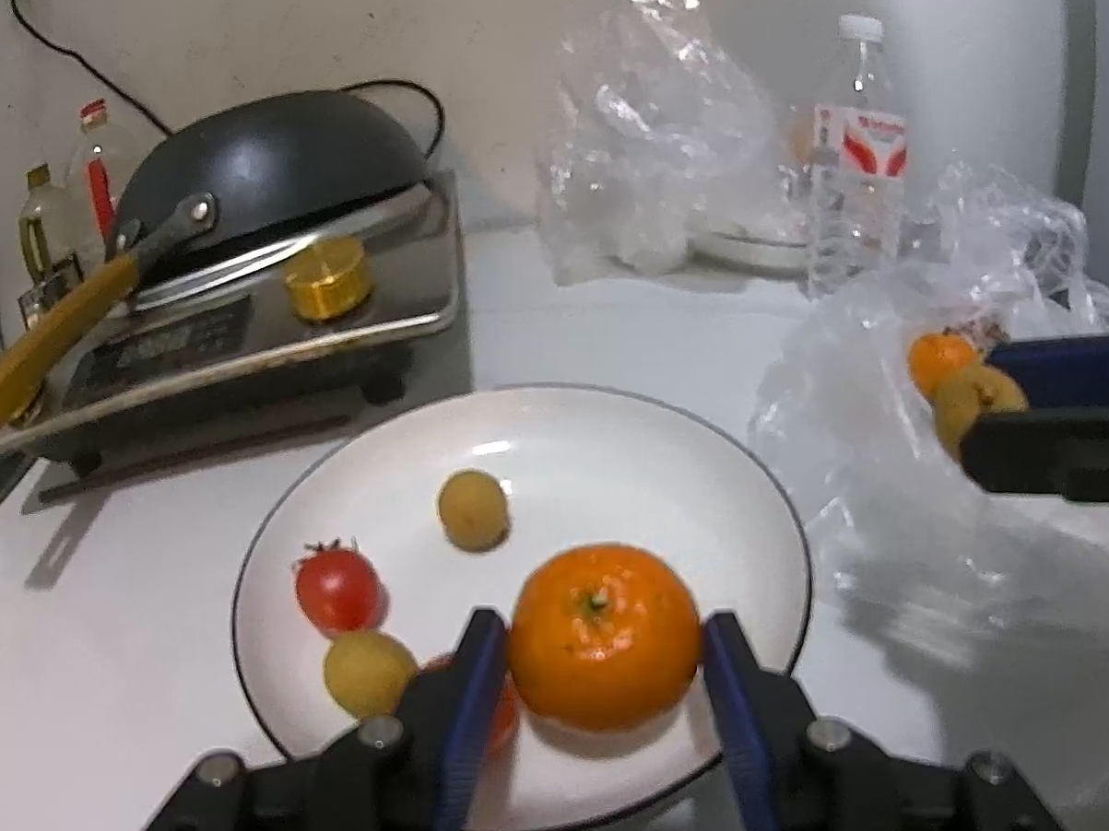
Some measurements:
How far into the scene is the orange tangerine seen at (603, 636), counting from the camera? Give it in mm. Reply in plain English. The orange tangerine seen at (603, 636) sits 106 millimeters from the camera.
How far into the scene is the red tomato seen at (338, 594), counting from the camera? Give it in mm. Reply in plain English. The red tomato seen at (338, 594) sits 154 millimeters from the camera.
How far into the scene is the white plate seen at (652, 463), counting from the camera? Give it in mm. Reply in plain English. The white plate seen at (652, 463) sits 214 millimeters from the camera.
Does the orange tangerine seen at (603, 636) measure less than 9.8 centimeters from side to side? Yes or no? Yes.
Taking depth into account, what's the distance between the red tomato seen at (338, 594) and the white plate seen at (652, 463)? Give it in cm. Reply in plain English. The straight-line distance between the red tomato seen at (338, 594) and the white plate seen at (652, 463) is 12.2 centimeters.
